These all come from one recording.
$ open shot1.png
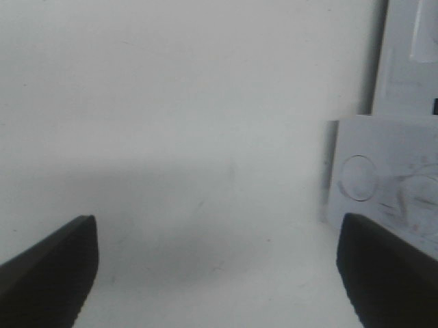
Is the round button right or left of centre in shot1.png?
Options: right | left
right
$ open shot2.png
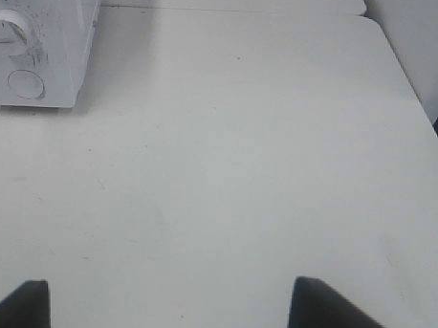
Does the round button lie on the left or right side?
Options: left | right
left
